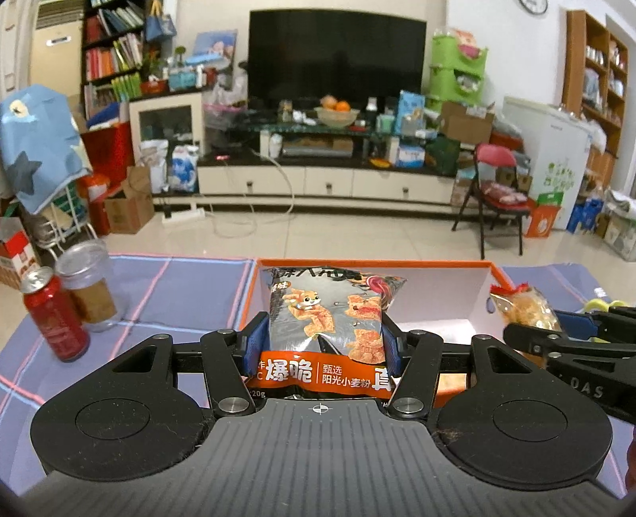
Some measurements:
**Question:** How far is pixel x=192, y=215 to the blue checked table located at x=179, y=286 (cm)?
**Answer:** Around 114.1cm

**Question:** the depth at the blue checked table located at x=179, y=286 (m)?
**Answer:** Around 0.417m

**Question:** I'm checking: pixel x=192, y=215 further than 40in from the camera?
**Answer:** Yes

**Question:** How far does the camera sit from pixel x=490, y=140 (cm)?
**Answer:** Around 150.3cm

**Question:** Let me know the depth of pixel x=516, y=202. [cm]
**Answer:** Around 121.4cm

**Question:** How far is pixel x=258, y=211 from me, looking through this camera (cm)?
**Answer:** Around 153.9cm

